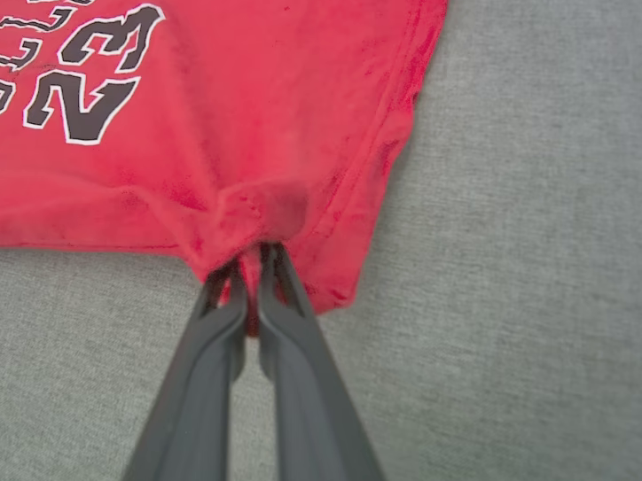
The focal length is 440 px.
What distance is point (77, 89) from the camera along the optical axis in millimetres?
227

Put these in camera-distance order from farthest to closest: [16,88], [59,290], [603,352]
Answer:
[16,88] > [59,290] > [603,352]

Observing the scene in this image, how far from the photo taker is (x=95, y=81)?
0.746 feet

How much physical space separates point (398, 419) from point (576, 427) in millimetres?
55

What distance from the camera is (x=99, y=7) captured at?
260 mm

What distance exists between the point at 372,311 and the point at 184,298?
7.7 cm

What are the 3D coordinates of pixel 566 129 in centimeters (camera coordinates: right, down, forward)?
(9.8, -4.5, 19.1)

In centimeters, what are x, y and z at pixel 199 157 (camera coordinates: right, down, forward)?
(-5.5, -3.8, 19.0)

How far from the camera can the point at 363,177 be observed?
0.18 m

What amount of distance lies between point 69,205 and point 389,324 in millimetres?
141

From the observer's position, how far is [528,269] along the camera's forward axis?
0.557 ft

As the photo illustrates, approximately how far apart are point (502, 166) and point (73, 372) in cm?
19.9

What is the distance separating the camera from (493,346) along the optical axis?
16.2cm

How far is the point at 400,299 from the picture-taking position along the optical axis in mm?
169

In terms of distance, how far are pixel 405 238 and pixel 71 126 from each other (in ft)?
0.60

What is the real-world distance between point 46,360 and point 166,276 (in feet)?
0.22

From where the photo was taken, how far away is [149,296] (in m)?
0.18

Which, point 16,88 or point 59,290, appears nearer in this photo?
point 59,290

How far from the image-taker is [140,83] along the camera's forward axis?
0.720ft

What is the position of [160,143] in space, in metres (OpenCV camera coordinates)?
(-0.078, -0.048, 0.201)

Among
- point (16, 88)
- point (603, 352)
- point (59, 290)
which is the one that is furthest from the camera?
point (16, 88)

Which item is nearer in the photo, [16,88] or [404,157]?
[404,157]

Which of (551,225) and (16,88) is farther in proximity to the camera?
(16,88)
